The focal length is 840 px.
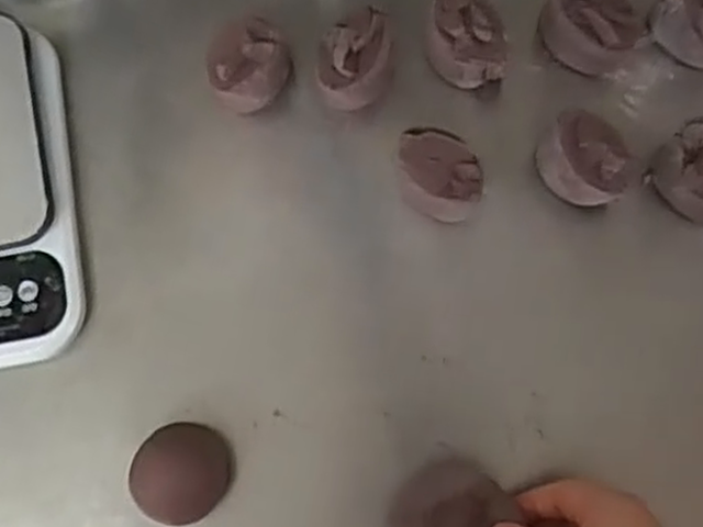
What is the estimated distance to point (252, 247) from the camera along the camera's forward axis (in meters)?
0.49

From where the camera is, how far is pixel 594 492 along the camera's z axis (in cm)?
40.8

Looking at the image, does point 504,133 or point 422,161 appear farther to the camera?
point 504,133

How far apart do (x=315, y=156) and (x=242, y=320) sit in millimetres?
107

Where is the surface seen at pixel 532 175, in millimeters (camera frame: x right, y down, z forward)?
(107, -53, 491)

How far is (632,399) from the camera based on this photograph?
48.0 centimetres

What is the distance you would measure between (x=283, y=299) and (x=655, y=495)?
0.777 ft

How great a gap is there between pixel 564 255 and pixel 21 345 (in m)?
0.31

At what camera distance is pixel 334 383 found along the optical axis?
48.0cm

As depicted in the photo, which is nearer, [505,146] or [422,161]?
[422,161]

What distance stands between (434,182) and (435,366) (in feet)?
0.35

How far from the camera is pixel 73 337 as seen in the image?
47.6 centimetres

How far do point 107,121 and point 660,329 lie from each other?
1.158 ft

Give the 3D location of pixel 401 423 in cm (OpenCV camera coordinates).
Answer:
(2.8, 9.0, 47.3)

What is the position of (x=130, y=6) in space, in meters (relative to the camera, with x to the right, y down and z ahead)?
(-0.140, -0.163, 0.532)

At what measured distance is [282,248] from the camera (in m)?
0.49

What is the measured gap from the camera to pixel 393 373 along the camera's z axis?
0.48 m

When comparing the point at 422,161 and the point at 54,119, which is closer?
the point at 422,161

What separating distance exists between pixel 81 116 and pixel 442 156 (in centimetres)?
22.4

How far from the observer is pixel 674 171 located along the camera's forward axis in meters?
0.45

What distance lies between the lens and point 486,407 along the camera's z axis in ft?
1.56
